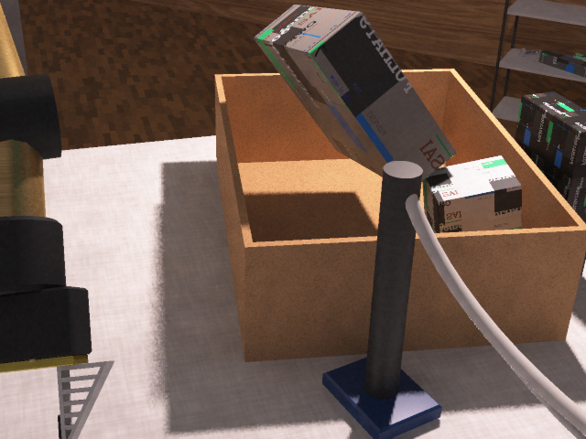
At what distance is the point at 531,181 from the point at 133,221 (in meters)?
0.435

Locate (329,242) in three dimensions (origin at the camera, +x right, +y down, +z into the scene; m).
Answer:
(0.030, 0.019, 0.727)

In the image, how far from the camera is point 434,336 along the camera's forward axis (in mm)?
792

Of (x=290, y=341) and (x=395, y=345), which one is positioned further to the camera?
(x=290, y=341)

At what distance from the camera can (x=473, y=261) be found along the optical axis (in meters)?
0.757

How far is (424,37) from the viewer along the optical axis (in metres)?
3.611

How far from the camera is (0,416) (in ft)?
2.327

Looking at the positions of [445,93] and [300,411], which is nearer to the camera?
[300,411]

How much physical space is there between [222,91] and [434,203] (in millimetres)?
324

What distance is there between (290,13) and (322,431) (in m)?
0.455

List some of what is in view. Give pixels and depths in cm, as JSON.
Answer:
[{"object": "box", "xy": [353, 88], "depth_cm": 78.1}]

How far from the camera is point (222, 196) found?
3.359 ft

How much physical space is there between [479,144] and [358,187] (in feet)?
0.509

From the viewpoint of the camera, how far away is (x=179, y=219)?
3.262 ft

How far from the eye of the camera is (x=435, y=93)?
110.6 cm

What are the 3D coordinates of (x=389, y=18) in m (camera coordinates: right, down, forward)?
(0.402, -0.836, 3.643)

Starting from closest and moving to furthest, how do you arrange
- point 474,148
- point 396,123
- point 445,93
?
point 396,123
point 474,148
point 445,93

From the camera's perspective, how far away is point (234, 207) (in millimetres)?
814
